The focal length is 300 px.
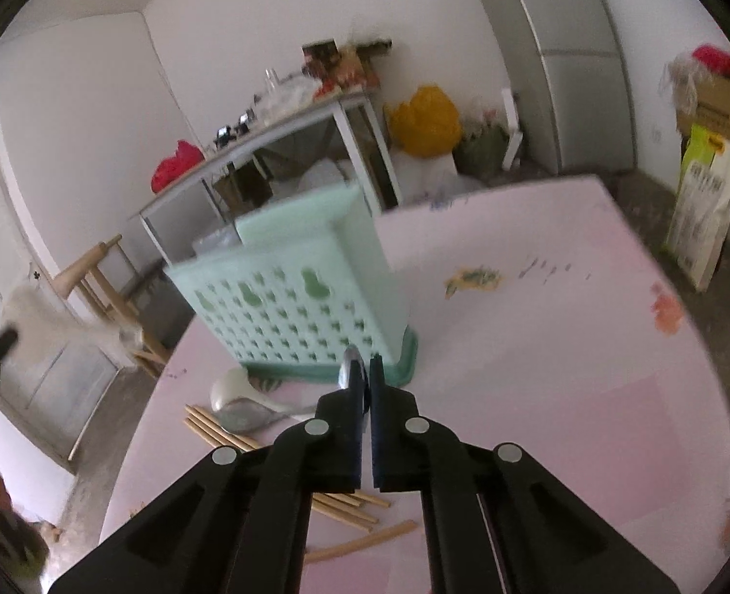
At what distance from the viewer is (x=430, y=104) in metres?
1.418

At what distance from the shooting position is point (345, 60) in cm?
135.9

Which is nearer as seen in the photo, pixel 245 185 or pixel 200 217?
pixel 245 185

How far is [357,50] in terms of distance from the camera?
4.421 feet

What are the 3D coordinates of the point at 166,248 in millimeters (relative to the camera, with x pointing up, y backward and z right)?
(250, -1284, -1028)

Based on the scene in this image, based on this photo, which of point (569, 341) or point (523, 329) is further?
point (523, 329)

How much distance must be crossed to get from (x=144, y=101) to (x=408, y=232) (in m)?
2.562

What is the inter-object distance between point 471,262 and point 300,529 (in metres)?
0.307

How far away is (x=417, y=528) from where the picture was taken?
0.445ft

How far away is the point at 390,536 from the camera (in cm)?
13.6

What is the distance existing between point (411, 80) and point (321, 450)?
2102mm

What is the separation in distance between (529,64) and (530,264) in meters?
1.624

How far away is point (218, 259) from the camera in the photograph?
0.624ft

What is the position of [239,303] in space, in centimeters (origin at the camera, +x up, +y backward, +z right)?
(-0.5, -21.9, -9.8)

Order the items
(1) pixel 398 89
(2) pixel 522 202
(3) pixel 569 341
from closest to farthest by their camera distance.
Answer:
(3) pixel 569 341 < (2) pixel 522 202 < (1) pixel 398 89

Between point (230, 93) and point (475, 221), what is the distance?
7.639 ft

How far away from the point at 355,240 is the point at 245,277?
86 millimetres

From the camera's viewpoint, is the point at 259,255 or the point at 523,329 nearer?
the point at 259,255

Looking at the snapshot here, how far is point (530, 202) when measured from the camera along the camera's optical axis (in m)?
0.364

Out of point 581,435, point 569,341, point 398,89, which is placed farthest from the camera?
point 398,89

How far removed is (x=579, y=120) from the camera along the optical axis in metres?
1.069

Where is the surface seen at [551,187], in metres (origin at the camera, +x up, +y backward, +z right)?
(0.172, -0.380, 0.293)

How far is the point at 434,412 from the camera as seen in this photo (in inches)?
7.77
